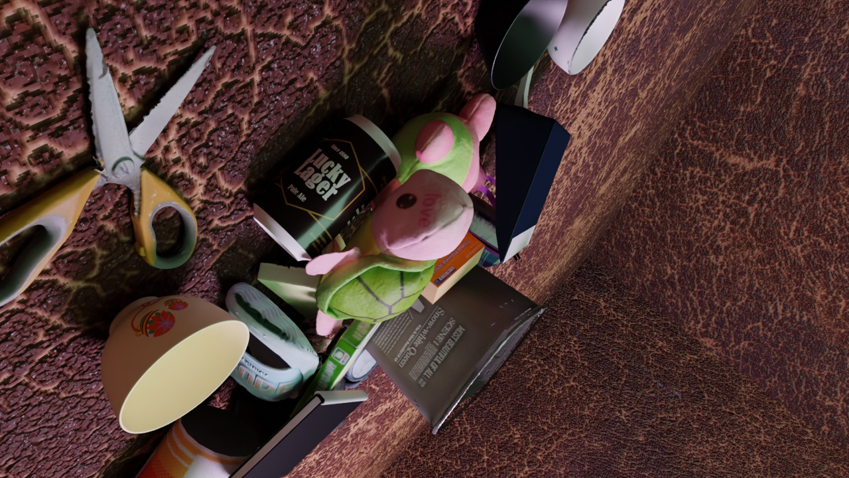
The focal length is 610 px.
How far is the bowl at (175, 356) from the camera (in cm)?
49.9
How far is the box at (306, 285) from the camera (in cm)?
69.1
